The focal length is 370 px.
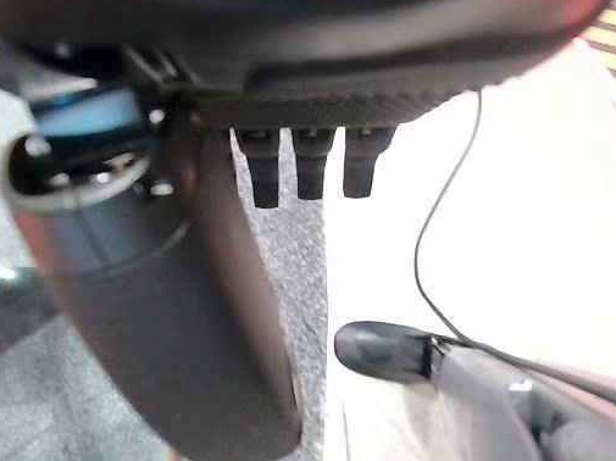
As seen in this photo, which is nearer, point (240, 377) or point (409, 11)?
point (409, 11)

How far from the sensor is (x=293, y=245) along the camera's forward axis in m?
0.55

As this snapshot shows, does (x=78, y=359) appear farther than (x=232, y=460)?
Yes

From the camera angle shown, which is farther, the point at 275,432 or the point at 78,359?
the point at 78,359

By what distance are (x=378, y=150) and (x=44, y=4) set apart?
0.09 m

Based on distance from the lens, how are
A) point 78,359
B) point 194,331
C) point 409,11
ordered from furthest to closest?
point 78,359 > point 194,331 > point 409,11

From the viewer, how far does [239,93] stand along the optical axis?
0.06 metres

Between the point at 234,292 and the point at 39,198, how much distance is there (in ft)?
0.12

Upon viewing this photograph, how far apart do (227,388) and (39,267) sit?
0.150ft

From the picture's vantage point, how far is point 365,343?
484 mm

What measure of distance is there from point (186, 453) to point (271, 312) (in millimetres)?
43

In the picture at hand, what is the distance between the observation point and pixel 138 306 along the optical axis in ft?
0.21

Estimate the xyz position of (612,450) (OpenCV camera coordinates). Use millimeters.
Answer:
(95, 69, 121)

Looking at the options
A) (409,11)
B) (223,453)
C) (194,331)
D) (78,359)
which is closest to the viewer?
(409,11)

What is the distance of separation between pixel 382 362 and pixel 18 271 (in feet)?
1.82

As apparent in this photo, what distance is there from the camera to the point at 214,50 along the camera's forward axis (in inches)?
1.99

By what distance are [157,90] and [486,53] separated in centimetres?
4.8

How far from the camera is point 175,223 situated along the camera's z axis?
6.0 cm

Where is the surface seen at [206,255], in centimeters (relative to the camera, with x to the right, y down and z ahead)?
(-1.9, 0.4, 6.6)

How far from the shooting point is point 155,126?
57mm

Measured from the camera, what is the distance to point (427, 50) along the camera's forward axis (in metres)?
0.05

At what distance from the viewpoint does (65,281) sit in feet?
0.19

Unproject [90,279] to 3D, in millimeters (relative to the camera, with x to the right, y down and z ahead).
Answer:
(-37, 8, 59)
